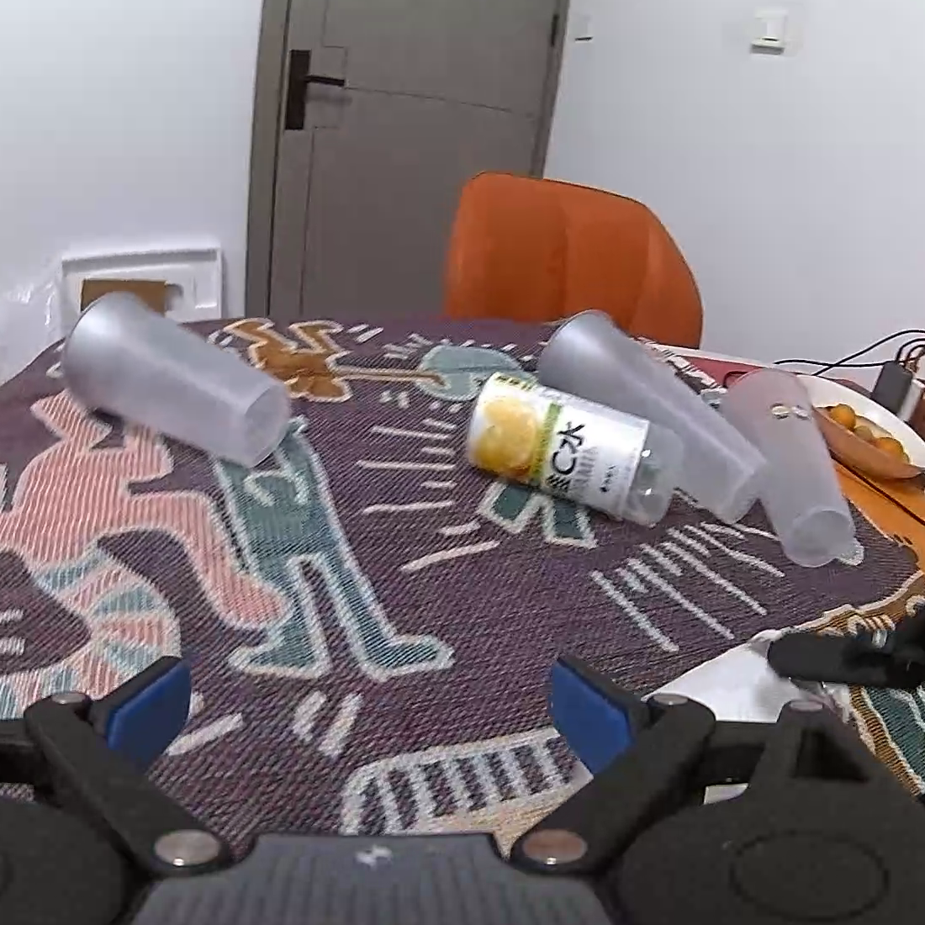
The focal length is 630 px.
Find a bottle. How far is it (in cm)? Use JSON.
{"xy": [610, 461], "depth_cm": 33.9}
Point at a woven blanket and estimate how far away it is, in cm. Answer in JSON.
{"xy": [371, 605], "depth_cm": 29.4}
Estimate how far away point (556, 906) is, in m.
0.050
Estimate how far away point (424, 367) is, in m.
0.518
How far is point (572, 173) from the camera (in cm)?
152.9
